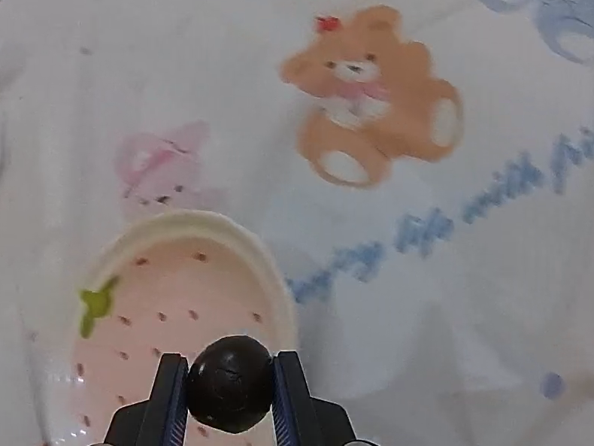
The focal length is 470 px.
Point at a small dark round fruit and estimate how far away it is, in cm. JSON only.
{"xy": [231, 383], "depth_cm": 11.1}
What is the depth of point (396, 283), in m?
0.214
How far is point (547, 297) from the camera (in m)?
0.166
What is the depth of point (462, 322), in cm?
19.0
